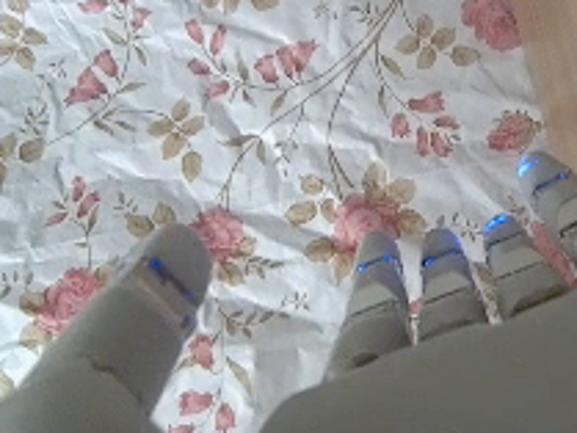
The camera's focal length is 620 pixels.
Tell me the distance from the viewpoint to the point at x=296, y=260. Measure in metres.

around 0.516 metres

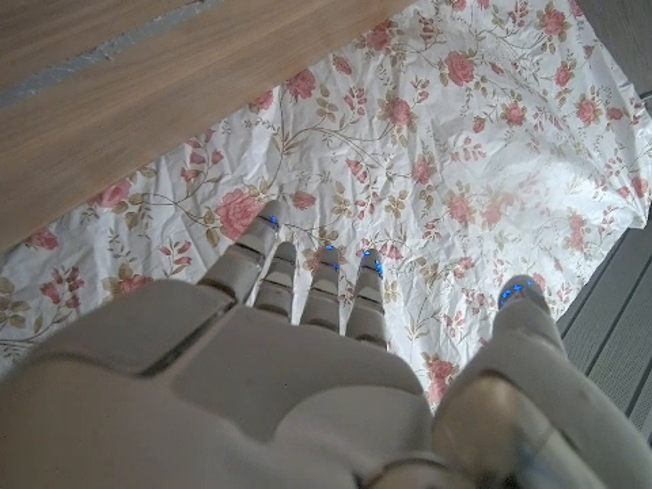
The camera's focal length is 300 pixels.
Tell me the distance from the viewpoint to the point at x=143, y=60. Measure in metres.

around 0.325 metres

